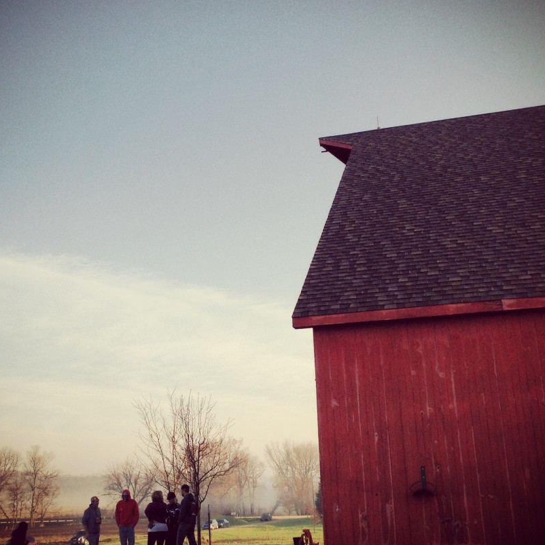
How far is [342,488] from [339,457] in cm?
37

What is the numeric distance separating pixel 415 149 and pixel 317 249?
10.7 feet

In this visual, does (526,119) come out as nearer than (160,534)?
No

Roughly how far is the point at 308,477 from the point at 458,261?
60.5 meters

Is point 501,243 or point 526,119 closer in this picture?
point 501,243

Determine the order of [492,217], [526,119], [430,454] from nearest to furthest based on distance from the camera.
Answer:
[430,454] < [492,217] < [526,119]

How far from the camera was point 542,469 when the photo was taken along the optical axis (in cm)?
737

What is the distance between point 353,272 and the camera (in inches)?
343

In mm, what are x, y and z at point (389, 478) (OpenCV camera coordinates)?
(1423, 2508, 7710)

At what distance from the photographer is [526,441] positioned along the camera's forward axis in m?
7.48

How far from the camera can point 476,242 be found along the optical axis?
8761mm

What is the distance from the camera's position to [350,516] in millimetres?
7677

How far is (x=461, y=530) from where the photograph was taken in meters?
7.38

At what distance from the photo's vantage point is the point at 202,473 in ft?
68.9

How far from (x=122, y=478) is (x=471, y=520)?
4747 centimetres

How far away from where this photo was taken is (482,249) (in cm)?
859

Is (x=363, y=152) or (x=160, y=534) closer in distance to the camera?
(x=160, y=534)

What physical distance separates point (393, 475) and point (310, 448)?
6236cm

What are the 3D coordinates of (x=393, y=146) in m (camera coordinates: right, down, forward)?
(2.25, -2.35, 11.57)

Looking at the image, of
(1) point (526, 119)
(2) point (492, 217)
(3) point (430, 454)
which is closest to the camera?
(3) point (430, 454)

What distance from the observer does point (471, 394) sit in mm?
7719

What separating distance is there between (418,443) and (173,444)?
43.4 ft

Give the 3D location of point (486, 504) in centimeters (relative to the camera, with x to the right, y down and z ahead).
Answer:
(246, 268, 737)
